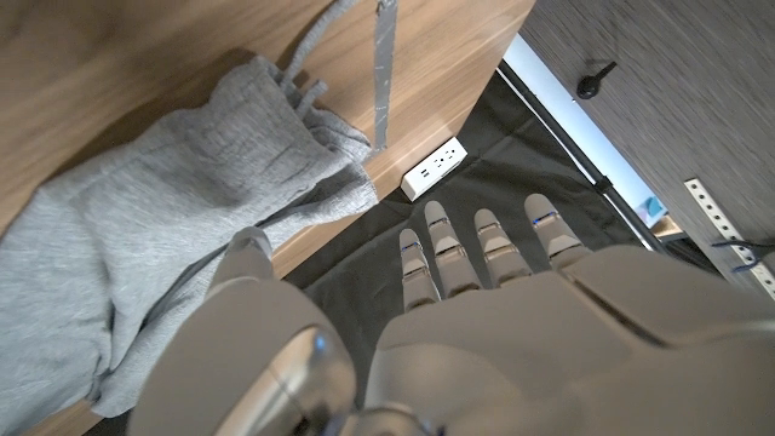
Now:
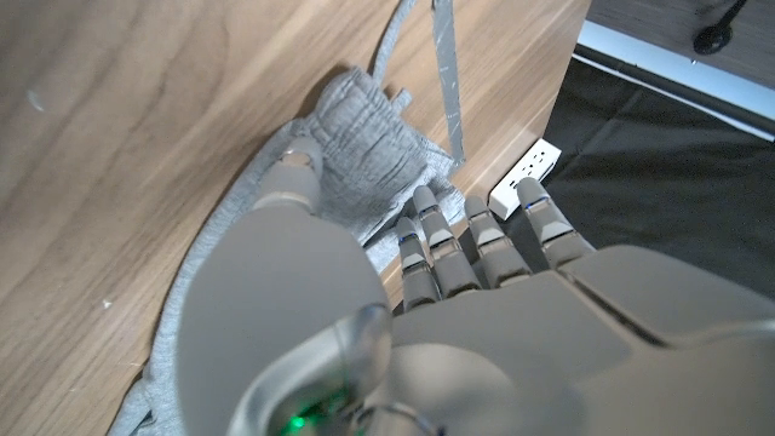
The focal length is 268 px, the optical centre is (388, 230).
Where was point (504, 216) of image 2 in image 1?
[411, 198]
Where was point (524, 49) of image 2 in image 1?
[454, 63]
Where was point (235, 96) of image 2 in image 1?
[131, 54]
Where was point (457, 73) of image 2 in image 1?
[391, 73]
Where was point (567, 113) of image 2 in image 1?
[479, 120]
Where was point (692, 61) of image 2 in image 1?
[572, 100]
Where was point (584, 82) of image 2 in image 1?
[497, 98]
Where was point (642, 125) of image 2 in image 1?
[527, 148]
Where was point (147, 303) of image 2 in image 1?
out of view
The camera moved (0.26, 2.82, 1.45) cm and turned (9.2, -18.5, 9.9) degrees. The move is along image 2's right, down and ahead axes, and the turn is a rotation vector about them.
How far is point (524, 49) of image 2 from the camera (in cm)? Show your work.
Match in image 1: (454, 63)
Lens distortion: small, but non-square pixels can throw off triangulation
Depth by eye: about 27.1 cm
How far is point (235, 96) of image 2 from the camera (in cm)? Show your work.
Match in image 1: (131, 54)
Lens distortion: small, but non-square pixels can throw off triangulation
Depth by eye: about 12.2 cm
